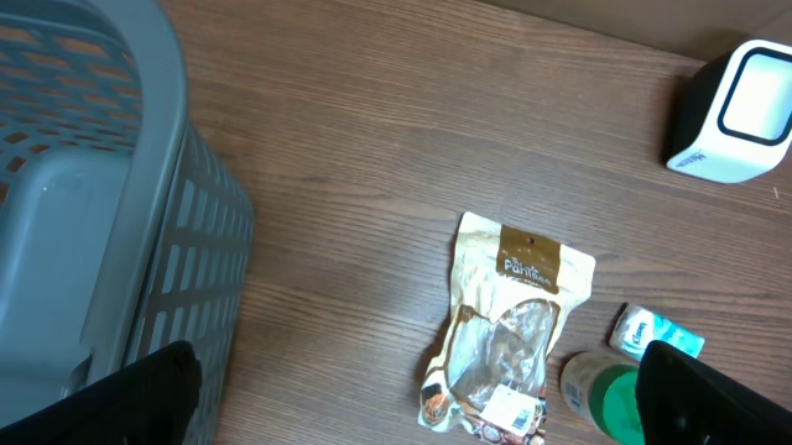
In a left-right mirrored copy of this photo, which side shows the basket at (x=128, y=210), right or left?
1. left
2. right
2. right
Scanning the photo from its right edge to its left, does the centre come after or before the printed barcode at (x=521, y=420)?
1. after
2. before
1. after
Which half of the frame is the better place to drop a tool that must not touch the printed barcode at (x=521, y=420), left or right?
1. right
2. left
2. left
